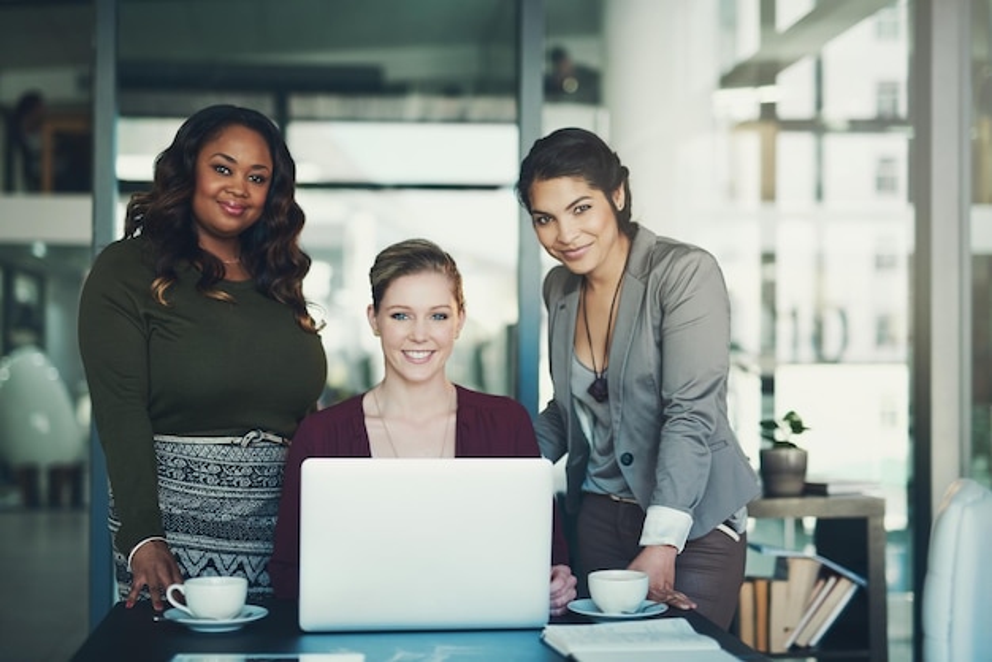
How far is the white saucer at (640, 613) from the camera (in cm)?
237.9
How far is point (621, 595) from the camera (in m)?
2.342
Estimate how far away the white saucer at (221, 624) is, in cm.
225.0
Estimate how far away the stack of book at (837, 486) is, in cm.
427.0
